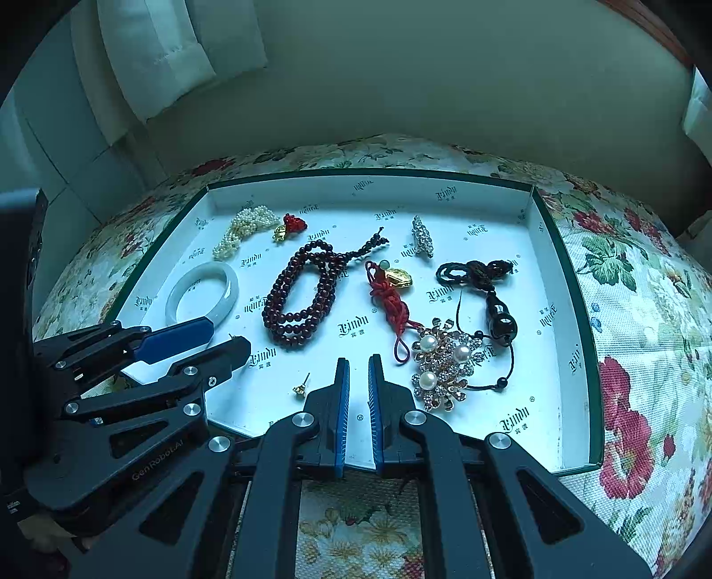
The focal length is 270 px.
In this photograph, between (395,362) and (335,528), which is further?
(395,362)

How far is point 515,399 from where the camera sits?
0.404 ft

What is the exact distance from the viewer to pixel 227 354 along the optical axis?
0.13 m

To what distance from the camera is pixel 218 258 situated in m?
0.22

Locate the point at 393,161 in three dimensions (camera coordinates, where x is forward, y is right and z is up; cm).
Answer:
(29.3, 4.0, 16.1)

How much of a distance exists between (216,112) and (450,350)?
57.1 centimetres

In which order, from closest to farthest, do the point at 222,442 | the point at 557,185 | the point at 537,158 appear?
the point at 222,442 < the point at 557,185 < the point at 537,158

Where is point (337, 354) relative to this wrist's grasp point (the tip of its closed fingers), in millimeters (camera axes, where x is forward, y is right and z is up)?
(25, -14, 4)

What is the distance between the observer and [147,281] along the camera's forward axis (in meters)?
0.20

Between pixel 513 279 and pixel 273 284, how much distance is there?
0.17 m

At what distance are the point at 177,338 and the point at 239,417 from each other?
0.06 meters

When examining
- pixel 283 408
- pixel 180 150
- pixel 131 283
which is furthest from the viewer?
pixel 180 150

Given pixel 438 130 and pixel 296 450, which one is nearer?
pixel 296 450

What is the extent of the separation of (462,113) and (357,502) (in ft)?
1.54

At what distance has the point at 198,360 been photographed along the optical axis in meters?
0.11

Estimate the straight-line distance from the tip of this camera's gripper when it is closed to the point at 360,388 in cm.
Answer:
1.7

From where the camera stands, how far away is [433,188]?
211 millimetres

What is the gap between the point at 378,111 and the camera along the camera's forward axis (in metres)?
0.35

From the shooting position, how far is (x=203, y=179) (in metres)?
0.40

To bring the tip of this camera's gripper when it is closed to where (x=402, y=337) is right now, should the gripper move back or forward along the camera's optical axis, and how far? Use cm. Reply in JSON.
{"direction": "forward", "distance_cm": 2.6}

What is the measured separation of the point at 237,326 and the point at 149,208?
0.39 metres

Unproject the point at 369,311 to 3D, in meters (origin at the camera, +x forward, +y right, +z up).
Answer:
(0.169, 0.006, -0.009)

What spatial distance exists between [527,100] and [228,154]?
54.8cm

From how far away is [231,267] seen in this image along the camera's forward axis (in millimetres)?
210

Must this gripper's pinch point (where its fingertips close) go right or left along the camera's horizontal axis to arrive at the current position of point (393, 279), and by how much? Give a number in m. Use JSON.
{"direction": "right", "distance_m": 0.021}

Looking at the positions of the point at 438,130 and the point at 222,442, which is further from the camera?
the point at 438,130

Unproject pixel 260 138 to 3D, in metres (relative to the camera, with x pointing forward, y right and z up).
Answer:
(0.416, -0.180, 0.292)
